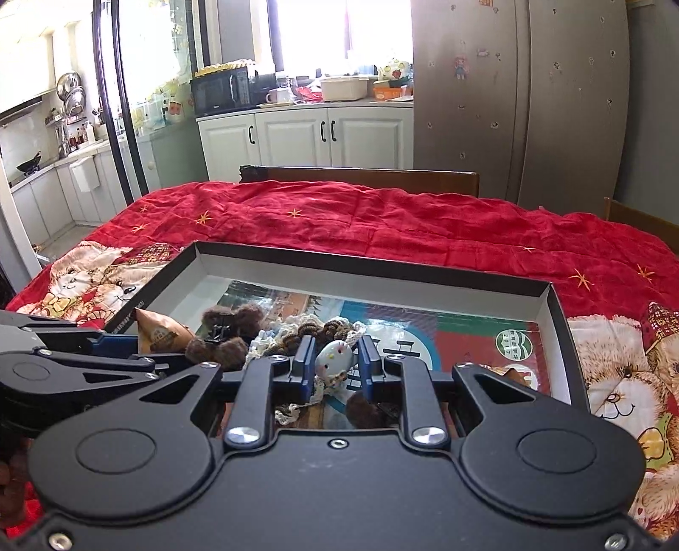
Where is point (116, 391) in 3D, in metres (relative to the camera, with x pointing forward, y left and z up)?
(0.102, 0.094, -0.053)

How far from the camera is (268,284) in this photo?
0.27 metres

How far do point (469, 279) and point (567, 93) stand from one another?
115.4 cm

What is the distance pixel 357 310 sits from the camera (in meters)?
0.24

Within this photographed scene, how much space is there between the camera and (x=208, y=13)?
1.55 m

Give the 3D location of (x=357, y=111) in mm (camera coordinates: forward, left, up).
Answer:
(1462, -96, 794)

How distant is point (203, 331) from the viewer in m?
0.23

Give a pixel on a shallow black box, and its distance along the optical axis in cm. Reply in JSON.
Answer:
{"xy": [382, 271], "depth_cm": 24.4}

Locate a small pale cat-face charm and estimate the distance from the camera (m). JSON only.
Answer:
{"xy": [335, 358], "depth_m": 0.132}

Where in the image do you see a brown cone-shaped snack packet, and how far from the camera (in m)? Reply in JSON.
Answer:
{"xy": [161, 333], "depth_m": 0.187}

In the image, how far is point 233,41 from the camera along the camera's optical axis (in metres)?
1.71

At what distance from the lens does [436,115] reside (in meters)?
1.05

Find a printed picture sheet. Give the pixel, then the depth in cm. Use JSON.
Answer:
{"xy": [446, 334], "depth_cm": 21.5}

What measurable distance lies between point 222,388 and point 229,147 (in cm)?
198.4

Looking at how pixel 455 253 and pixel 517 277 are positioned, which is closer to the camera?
pixel 517 277

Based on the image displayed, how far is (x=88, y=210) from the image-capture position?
2349mm

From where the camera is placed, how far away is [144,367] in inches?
5.45

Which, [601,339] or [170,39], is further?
[170,39]

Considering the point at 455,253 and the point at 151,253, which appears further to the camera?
the point at 151,253

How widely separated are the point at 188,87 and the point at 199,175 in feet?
2.13

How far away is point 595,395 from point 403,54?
6.391 feet
